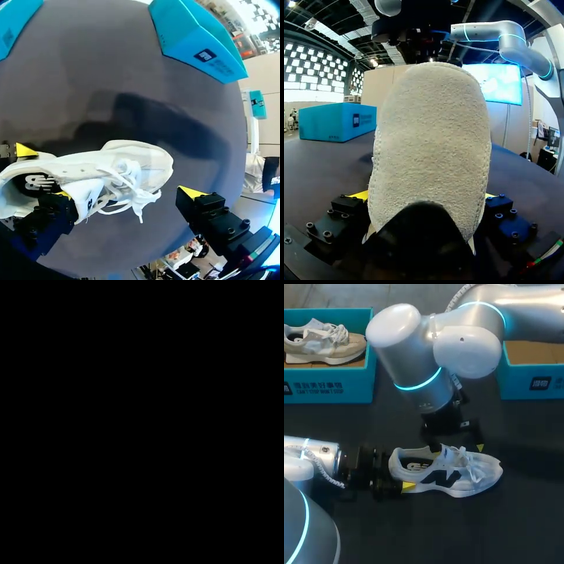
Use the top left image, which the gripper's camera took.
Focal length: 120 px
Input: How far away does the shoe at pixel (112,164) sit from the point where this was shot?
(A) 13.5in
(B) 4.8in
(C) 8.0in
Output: B
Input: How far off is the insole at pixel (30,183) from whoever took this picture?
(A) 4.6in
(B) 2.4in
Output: A
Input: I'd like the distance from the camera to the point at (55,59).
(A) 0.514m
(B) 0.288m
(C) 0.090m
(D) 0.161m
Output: D
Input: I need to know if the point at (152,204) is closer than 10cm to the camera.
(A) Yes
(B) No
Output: B
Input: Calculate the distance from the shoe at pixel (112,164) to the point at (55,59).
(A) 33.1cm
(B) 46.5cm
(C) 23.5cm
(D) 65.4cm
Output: C
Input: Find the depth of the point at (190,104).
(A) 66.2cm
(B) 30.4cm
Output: B
